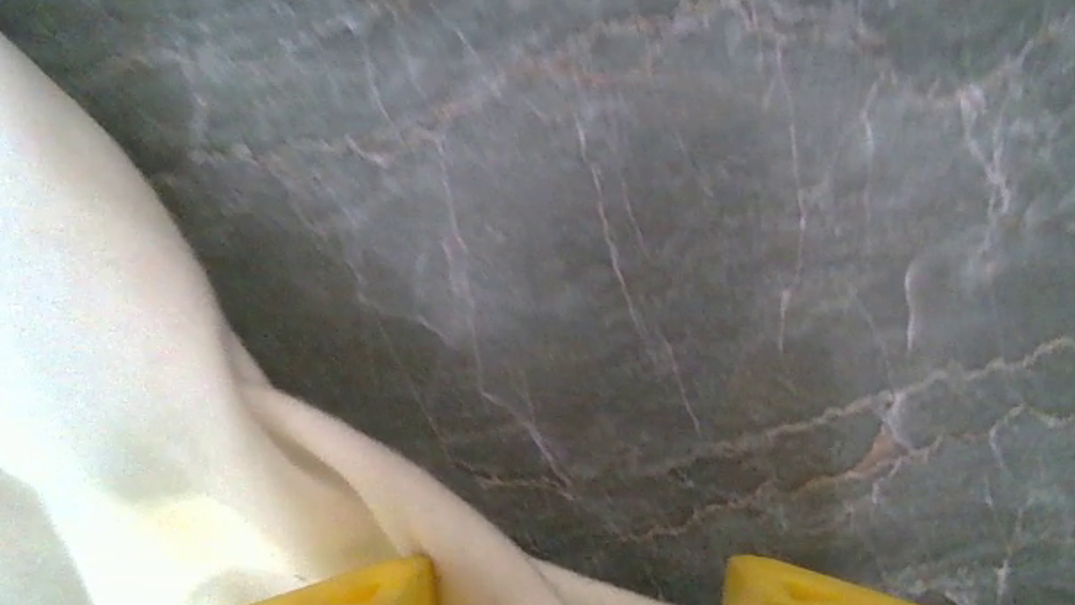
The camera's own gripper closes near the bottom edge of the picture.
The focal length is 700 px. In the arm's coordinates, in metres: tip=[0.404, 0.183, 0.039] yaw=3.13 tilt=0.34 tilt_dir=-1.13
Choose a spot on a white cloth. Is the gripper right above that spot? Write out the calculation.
White cloth: at (175, 493)
Where the gripper would land: (598, 525)
Gap right in the picture ≈ -0.061 m
Gap up in the picture ≈ 0.009 m
Picture right, in the arm's axes = (cos(yaw), sin(yaw)) = (cos(3.13), sin(3.13)) = (-1.000, 0.012)
Picture up, in the arm's axes = (-sin(yaw), cos(yaw)) = (-0.012, -1.000)
Move = gap right * picture right + gap up * picture up = -0.061 * (-1.000, 0.012) + 0.009 * (-0.012, -1.000) = (0.061, -0.010) m
Goal = tip + move = (0.404, 0.183) + (0.061, -0.010) = (0.465, 0.173) m
Distance to move = sqrt(0.061^2 + (-0.010)^2) = 0.062 m
Lined up (within 0.02 m)? 0.062 >= 0.02, so no
